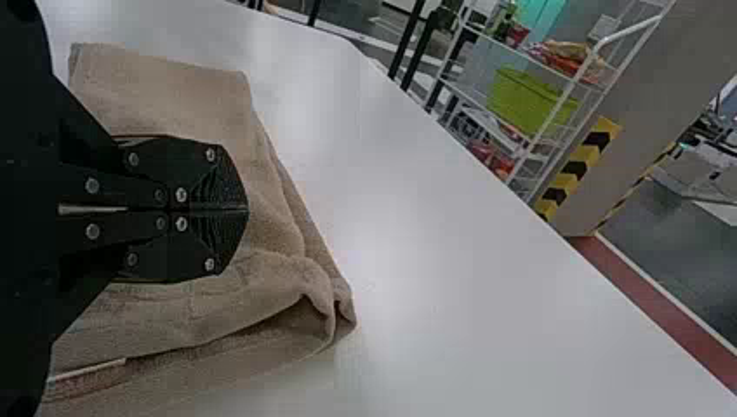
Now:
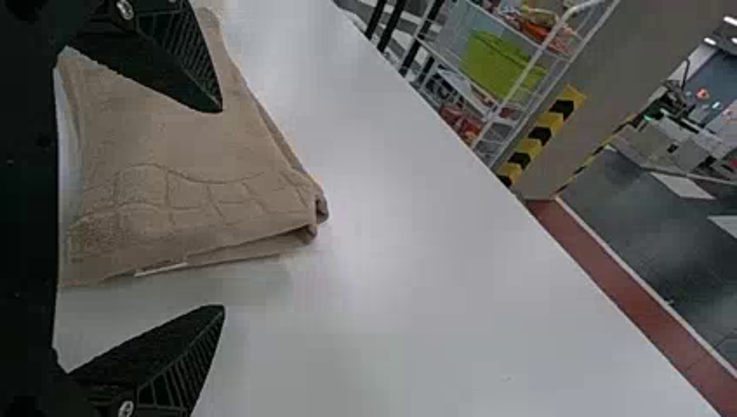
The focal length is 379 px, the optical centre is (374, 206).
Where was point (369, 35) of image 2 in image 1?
[393, 79]
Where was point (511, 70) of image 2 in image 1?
[541, 105]
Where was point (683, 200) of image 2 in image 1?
[734, 229]
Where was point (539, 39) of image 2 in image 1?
[570, 72]
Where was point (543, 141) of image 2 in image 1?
[578, 176]
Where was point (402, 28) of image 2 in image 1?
[423, 70]
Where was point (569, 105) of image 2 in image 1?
[604, 136]
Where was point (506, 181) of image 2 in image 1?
[545, 220]
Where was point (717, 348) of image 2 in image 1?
out of view
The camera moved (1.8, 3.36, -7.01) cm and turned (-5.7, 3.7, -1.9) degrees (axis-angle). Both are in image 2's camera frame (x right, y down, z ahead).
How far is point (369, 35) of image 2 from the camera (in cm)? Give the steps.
Same point in image 1: (393, 79)
Lens distortion: small
Corrected for the turn = (393, 79) rotated by (5.7, -3.7, 1.9) degrees = (374, 36)
Parallax in x = 374 - 369 = 5 px, too small to triangulate
Estimated depth ≈ 234.7 cm
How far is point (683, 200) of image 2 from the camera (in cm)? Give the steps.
Same point in image 1: (734, 229)
Lens distortion: small
Corrected for the turn = (734, 229) rotated by (5.7, -3.7, 1.9) degrees = (689, 202)
Parallax in x = 689 - 683 = 6 px, too small to triangulate
Estimated depth ≈ 530.6 cm
